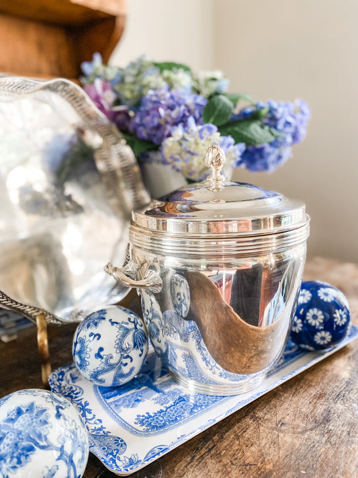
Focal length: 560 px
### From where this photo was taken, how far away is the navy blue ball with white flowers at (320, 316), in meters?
0.659 m

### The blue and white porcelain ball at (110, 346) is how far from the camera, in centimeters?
59.8 cm

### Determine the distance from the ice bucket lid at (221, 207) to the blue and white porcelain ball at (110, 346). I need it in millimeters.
190 mm

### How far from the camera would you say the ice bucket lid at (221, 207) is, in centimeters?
55.6 cm

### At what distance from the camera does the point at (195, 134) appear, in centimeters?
76.0 cm

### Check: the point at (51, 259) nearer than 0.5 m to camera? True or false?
false

